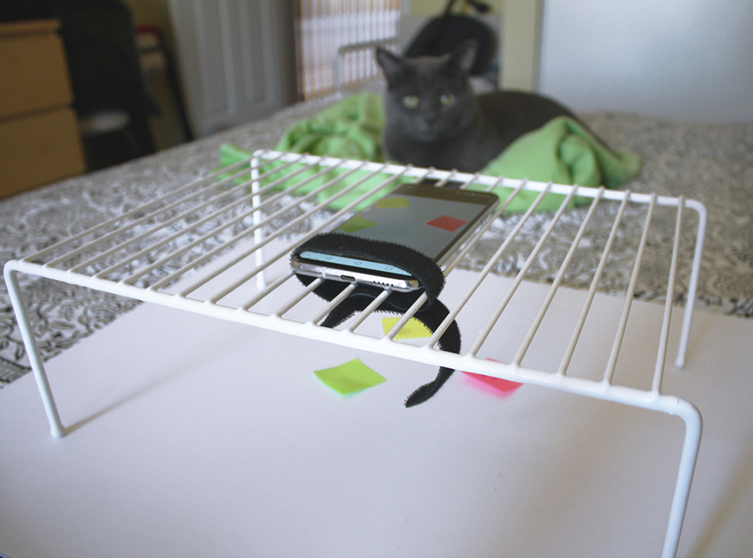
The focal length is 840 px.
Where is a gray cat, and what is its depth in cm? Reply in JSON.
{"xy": [452, 113], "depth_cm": 88.8}
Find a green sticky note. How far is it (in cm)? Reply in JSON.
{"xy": [349, 377], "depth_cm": 60.3}
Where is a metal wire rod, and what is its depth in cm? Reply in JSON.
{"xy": [668, 303], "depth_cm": 47.0}
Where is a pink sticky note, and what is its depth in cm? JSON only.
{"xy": [493, 384], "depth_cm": 59.6}
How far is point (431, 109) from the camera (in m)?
0.879
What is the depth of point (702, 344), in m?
0.630
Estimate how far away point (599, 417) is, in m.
0.564
